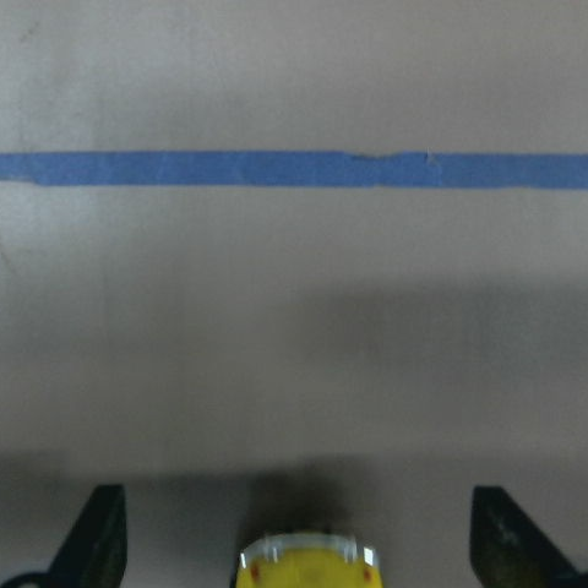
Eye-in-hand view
Prompt: Teleop question: on the wrist feed, do I drive up or down to aim at the yellow beetle car?
Response: down

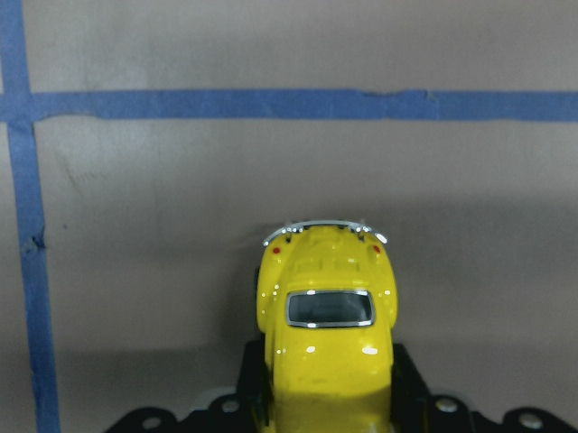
Prompt: Teleop question: on the wrist feed, do I drive up or down to aim at the yellow beetle car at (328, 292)?
Response: up

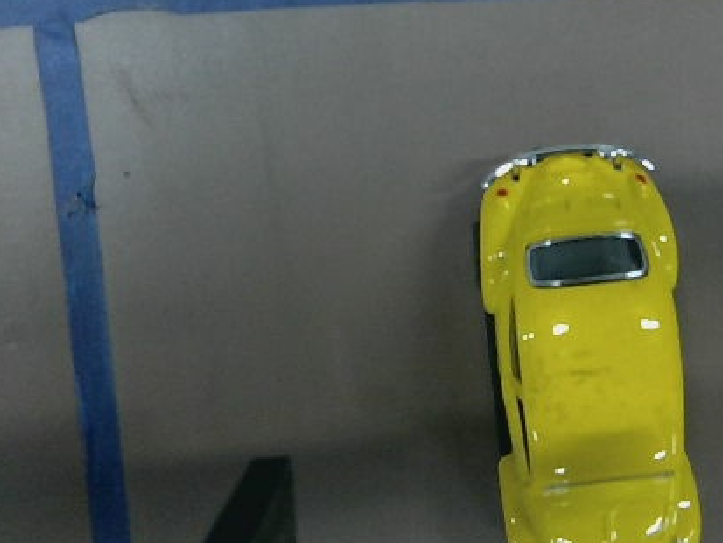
Prompt: Teleop question: on the wrist feed, do I drive up or down to aim at the yellow beetle car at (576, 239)?
Response: up

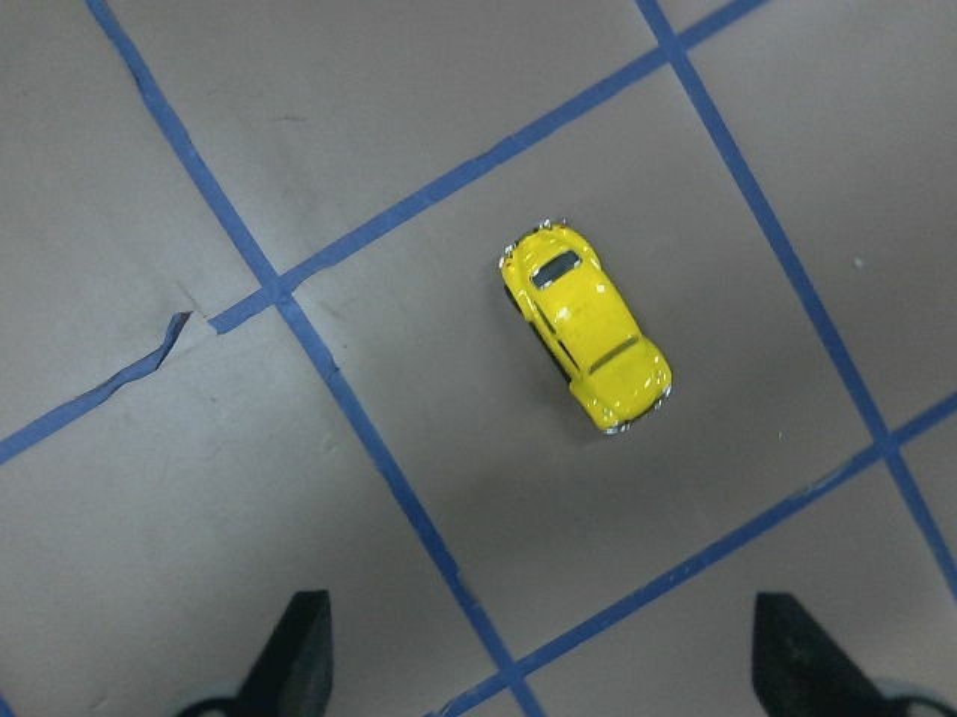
Prompt: Teleop question: on the wrist feed, do I drive up or down to aim at the yellow beetle car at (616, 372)?
Response: up

